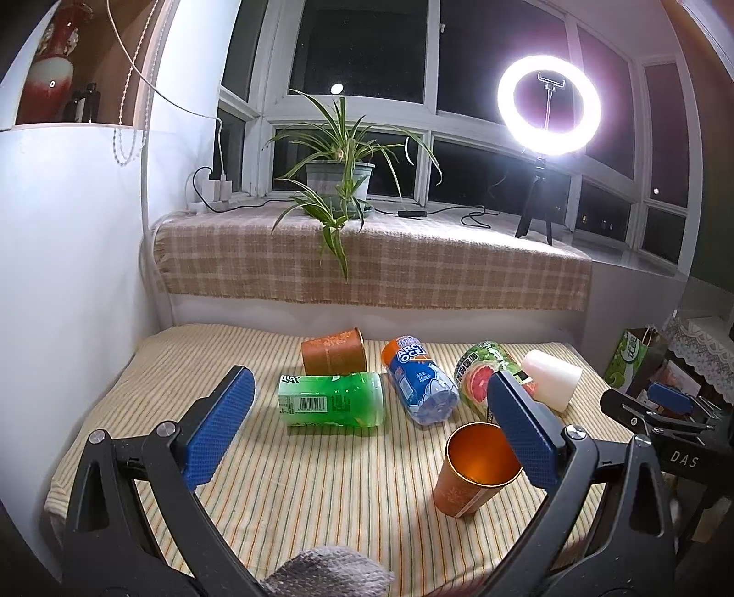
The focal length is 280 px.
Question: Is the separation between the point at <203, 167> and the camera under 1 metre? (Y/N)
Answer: Y

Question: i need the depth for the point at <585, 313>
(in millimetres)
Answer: 556

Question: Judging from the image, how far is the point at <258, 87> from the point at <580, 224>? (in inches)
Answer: 69.0

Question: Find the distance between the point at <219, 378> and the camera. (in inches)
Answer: 14.2

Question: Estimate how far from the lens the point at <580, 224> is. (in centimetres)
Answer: 124.4

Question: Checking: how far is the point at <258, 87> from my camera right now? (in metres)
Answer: 0.859

